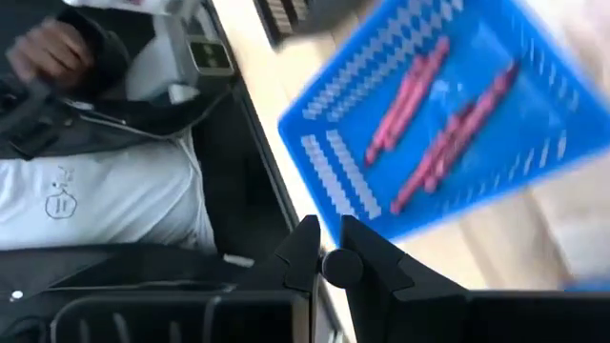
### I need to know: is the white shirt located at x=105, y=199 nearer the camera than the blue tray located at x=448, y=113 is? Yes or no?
No.

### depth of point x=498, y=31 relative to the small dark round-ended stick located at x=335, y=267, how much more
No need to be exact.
Approximately 0.09m.

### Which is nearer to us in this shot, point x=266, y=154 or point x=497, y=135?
Point x=497, y=135, I think.

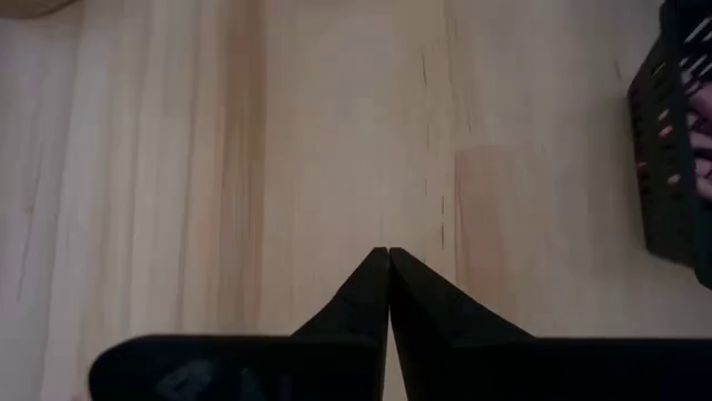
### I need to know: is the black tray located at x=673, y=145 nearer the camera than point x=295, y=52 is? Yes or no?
Yes.

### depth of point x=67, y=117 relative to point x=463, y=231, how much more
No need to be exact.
Approximately 0.06m.

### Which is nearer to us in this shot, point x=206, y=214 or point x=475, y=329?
Point x=475, y=329, I think.

